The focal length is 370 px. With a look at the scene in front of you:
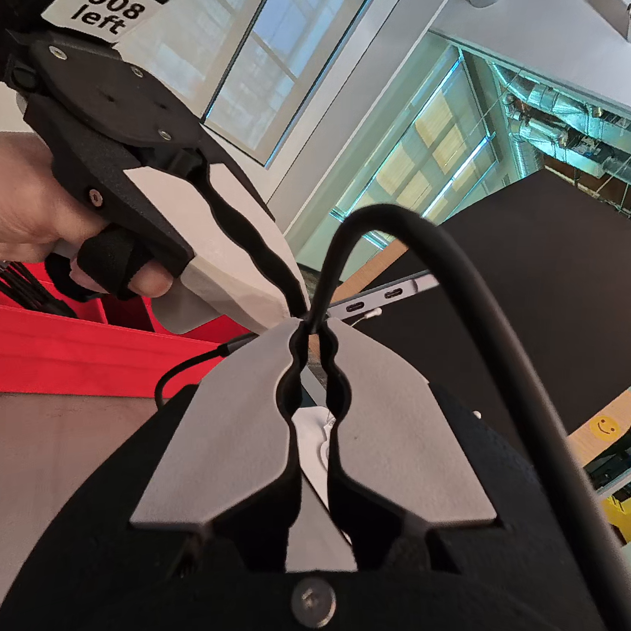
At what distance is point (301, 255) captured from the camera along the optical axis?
4.58m

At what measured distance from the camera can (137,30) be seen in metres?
2.43

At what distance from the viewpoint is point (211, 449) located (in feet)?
0.25

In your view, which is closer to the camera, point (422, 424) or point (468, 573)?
point (468, 573)

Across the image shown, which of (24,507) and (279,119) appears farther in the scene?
(279,119)

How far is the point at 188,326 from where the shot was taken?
0.17 meters

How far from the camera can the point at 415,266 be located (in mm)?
504

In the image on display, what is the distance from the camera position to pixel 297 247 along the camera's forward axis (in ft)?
12.88

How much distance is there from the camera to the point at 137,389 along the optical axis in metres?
0.40

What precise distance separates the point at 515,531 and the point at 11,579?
0.31m

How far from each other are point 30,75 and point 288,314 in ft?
0.42

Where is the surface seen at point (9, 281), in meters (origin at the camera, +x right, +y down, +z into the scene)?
(-0.297, -0.032, 0.367)

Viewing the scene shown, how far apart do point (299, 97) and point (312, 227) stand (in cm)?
110.6

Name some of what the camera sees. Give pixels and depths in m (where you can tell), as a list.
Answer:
- red bin [67, 350]: 0.321 m
- cable [499, 331]

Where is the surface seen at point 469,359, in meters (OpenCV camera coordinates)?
(0.181, 0.052, 0.433)

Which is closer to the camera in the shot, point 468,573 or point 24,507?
point 468,573

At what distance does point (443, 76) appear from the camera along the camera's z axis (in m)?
4.13

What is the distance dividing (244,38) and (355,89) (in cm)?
99.8
